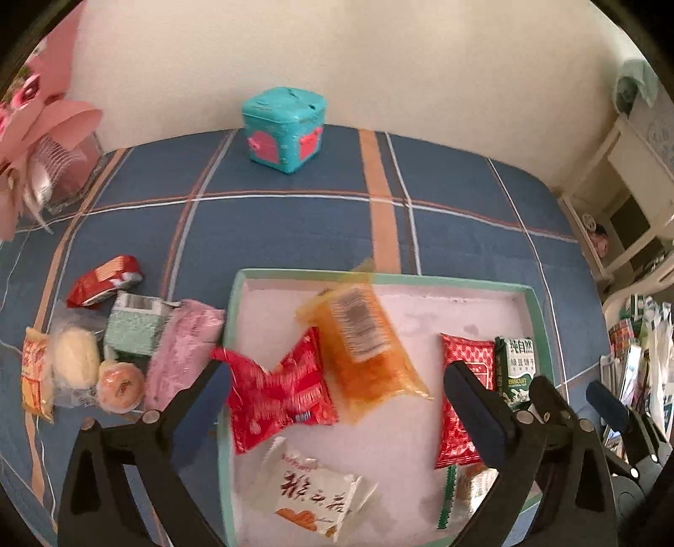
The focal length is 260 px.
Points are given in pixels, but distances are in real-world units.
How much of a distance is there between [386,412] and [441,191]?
265mm

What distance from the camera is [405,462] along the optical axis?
6.45 inches

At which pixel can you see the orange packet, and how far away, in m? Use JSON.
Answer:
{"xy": [362, 345], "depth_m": 0.156}

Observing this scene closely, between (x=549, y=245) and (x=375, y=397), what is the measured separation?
0.36 metres

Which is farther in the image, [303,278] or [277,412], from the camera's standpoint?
[303,278]

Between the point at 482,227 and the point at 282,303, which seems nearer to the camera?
the point at 282,303

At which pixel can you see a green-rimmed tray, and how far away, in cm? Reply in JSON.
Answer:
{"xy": [537, 314], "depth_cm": 20.9}

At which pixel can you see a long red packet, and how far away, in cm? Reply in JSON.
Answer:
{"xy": [455, 436], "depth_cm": 16.6}

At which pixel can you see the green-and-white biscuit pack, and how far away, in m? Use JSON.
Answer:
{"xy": [514, 370], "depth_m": 0.178}

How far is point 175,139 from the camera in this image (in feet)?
0.99

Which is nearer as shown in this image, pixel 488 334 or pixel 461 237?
pixel 488 334

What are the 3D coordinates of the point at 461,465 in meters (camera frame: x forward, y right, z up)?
(0.162, 0.106, -0.149)

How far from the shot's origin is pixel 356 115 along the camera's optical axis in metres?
0.32

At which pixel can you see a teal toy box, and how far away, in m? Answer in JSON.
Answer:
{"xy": [284, 131], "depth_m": 0.223}

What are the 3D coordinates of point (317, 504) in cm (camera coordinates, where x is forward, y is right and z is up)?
(13.0, -1.2, -14.6)

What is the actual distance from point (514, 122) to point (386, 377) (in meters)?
0.47

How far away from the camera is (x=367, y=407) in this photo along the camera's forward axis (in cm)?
16.1

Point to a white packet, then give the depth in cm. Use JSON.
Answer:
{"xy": [314, 492], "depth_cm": 13.4}

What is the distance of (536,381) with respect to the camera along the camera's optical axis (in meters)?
0.12

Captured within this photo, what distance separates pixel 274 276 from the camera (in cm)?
19.6

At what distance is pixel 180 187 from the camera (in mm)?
252

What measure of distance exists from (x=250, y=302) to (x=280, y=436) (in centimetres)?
10.8

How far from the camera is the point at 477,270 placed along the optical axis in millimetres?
247
